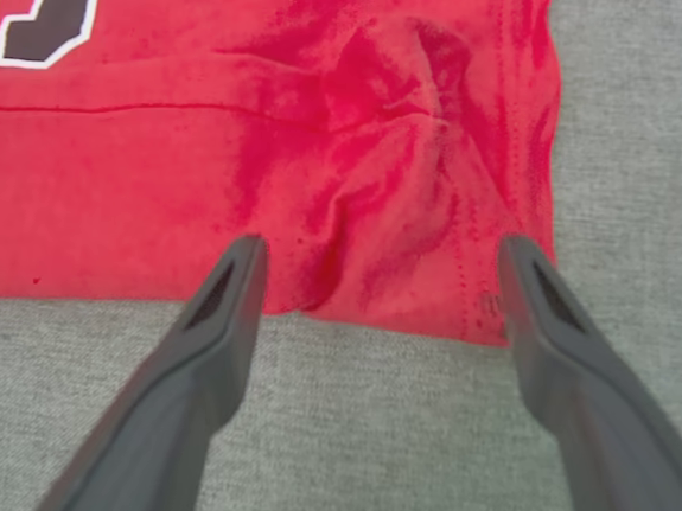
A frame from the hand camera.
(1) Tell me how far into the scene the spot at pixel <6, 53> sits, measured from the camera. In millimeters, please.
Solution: 178 mm
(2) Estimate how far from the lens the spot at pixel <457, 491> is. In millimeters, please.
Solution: 142 mm
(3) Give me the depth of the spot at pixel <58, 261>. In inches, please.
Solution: 6.3 in
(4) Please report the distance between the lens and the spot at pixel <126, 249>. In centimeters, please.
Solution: 15.6 cm
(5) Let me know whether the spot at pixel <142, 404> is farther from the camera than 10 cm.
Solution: No
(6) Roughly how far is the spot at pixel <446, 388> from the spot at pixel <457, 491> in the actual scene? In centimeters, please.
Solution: 2.4 cm
